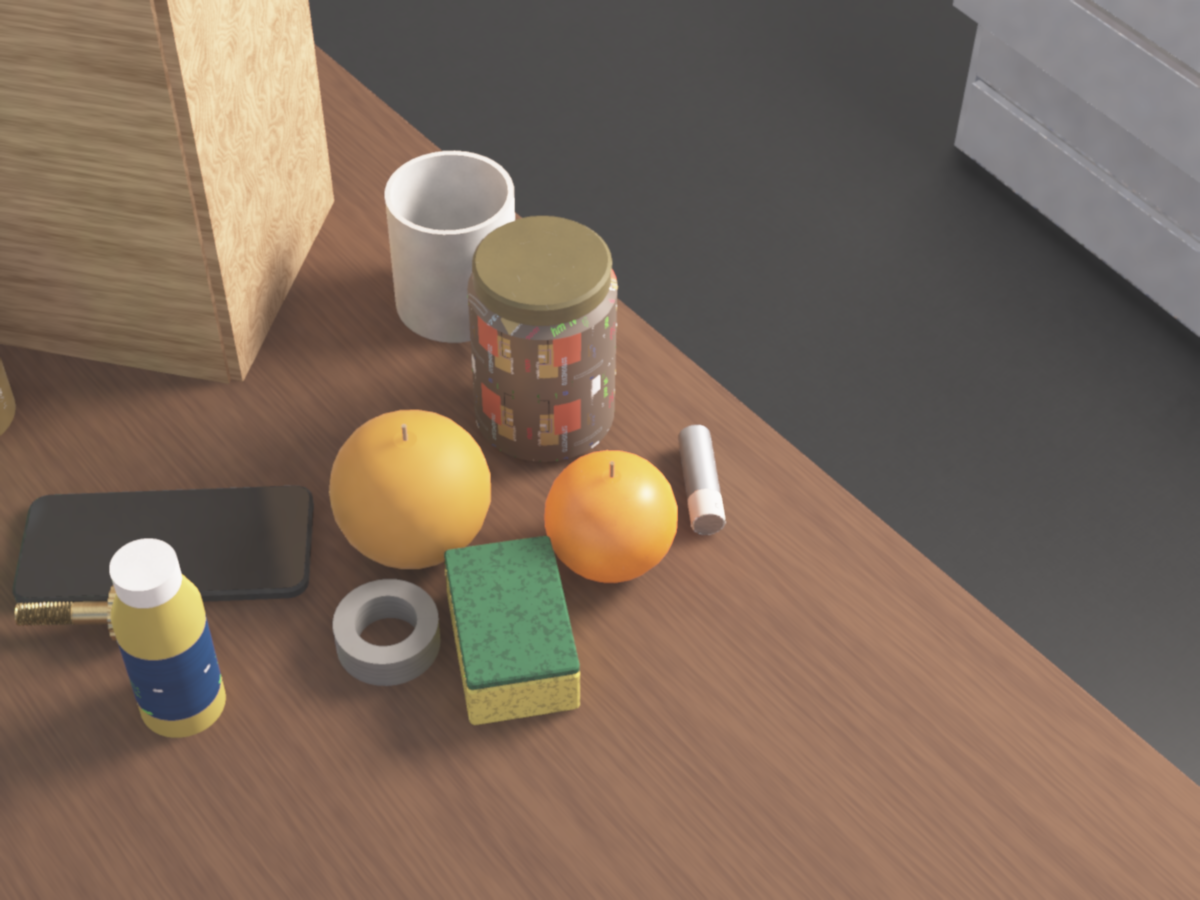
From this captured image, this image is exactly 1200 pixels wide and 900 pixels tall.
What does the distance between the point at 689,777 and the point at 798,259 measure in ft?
4.198

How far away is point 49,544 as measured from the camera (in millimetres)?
953

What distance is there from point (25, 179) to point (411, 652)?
1.087ft

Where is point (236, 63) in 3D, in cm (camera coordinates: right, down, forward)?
(-19.3, -20.5, 95.2)

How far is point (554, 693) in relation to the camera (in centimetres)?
88.0

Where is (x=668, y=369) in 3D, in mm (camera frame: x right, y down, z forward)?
(40, -47, 1056)

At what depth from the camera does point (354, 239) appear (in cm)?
113.1

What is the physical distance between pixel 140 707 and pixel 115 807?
5.0 cm

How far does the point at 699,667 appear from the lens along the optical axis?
35.98 inches

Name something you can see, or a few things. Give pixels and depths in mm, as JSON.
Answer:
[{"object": "mug", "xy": [439, 254], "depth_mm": 1018}, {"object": "jar", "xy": [543, 338], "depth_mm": 928}]

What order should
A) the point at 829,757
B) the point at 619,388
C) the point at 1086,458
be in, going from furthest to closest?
1. the point at 1086,458
2. the point at 619,388
3. the point at 829,757

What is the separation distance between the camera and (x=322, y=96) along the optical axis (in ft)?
4.031

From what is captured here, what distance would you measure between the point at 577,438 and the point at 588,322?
0.083 metres

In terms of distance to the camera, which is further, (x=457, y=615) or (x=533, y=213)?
(x=533, y=213)

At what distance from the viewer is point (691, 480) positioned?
3.208 feet

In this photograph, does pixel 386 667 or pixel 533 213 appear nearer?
pixel 386 667

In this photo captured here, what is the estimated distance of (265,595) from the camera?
0.936 m

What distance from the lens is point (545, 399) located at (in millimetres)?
961
